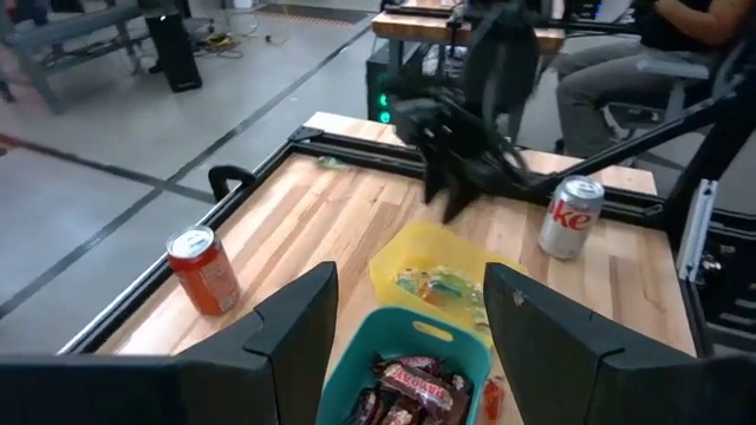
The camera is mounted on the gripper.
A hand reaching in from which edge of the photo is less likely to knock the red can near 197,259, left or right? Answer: right
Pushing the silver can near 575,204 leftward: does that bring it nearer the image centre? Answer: yes
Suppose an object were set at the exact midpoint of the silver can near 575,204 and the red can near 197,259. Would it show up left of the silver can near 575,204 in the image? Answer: yes
